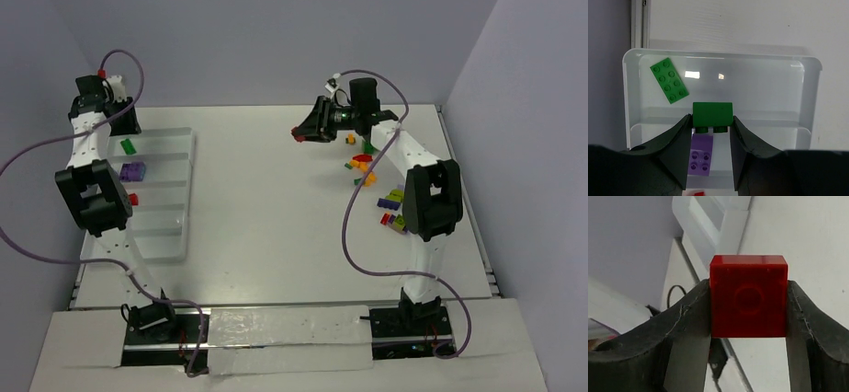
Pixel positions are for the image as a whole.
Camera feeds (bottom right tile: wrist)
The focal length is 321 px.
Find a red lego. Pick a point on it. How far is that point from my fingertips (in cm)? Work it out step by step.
Where the fingertips would meet: at (749, 286), depth ≈ 14.9 cm
Red lego: at (748, 295), depth ≈ 13.0 cm
Ahead = object depth - fingertip depth = 13.0 - 14.9 = -1.9 cm
Right of the fingertips ≈ 0.1 cm
Down from the fingertips ≈ 0.1 cm
Total distance = √(ahead² + right² + down²) = √((-1.9)² + 0.1² + 0.1²) = 1.9 cm
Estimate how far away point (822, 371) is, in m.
0.050
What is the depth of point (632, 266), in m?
0.877
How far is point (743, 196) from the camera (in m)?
0.513
